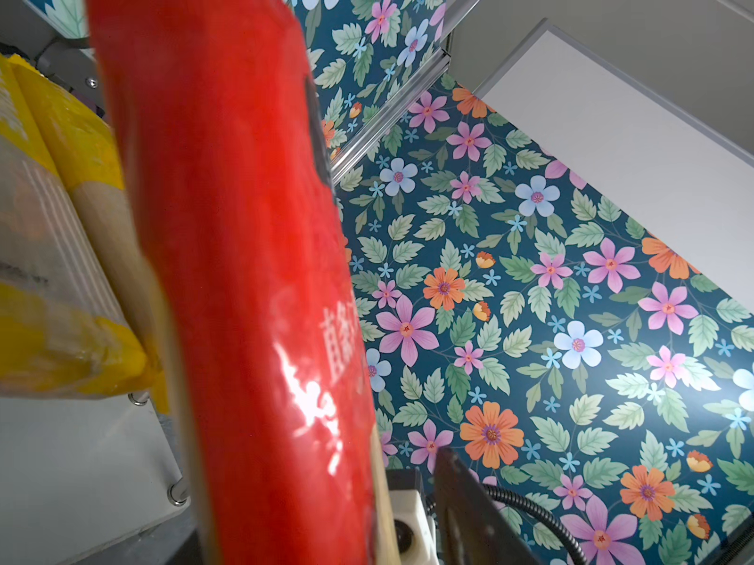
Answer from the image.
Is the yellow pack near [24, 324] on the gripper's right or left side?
Left.
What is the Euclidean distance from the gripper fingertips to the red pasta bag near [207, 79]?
9.6 centimeters.
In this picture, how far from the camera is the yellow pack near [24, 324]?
9.0 centimeters.
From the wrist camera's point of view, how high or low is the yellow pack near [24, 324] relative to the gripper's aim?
Up: 3.8 centimeters.
